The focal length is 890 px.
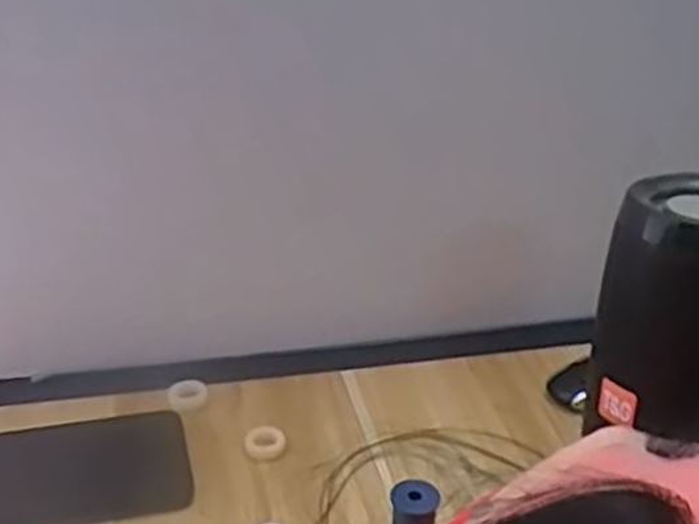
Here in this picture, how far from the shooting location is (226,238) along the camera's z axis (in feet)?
1.620

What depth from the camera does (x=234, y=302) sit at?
54.9 cm

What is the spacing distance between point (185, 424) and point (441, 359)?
0.575ft

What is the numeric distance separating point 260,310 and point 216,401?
0.065 meters

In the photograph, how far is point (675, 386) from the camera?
375mm

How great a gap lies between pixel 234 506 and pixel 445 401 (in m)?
0.148

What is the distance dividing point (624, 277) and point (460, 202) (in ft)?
0.636

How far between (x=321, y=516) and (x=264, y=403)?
113mm

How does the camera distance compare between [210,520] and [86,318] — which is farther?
[86,318]

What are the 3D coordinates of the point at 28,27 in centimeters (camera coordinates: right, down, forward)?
(-9.7, -7.1, 27.0)

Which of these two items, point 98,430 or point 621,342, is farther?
point 98,430

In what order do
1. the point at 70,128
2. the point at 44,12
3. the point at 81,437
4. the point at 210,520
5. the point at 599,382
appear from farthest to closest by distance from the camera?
the point at 81,437 > the point at 210,520 > the point at 599,382 > the point at 70,128 > the point at 44,12

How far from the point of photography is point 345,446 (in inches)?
19.74

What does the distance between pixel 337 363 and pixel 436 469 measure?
11.4 cm

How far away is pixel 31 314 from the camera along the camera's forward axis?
0.513 metres

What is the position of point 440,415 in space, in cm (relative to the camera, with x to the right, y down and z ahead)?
(5.4, 9.1, 52.5)

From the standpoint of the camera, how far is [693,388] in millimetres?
372

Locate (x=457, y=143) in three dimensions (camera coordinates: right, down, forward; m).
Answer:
(0.062, -0.068, 0.516)

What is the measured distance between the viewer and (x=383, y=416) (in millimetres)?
526

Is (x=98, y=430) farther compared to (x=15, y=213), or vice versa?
(x=98, y=430)

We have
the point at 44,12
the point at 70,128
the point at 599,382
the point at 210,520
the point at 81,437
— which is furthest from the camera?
the point at 81,437

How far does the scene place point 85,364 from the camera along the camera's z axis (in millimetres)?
561

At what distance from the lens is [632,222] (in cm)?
37.7
